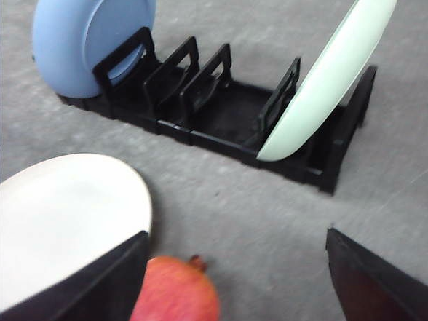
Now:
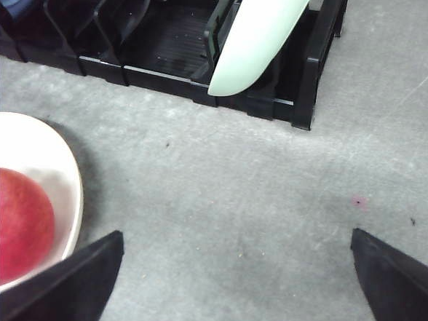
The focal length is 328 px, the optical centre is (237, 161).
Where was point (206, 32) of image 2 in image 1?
[260, 114]
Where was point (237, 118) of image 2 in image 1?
[275, 179]
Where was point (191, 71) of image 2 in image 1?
[242, 140]
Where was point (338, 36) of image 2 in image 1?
[360, 126]
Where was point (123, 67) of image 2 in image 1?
[190, 132]
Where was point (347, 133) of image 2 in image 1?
[364, 202]
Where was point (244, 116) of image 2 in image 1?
[281, 178]
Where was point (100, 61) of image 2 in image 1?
[174, 125]
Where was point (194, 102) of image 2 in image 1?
[242, 163]
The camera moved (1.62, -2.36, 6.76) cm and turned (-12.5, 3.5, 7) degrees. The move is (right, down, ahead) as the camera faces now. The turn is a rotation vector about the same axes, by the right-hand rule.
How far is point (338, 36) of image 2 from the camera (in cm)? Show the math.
In image 1: (360, 126)
Lens distortion: small
Without the rotation = (360, 126) rotated by (12.5, -3.5, -7) degrees = (334, 38)
Shift in x = 334 - 338 = -4 px, too small to triangulate
Depth ~ 30.7 cm
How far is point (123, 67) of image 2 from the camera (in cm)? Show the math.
In image 1: (190, 132)
Lens distortion: small
Without the rotation = (190, 132) rotated by (12.5, -3.5, -7) degrees = (159, 64)
Shift in x = 159 - 123 = 36 px
Pixels from centre = 159 - 237 = -78 px
Depth = (focal length * move right - pixels from centre * move ahead) / shift = (328 * 1.62 - (-78) * 6.76) / 36 = (531.36 - (-527.28)) / 36 = 1058.64 / 36 = 29.4 cm
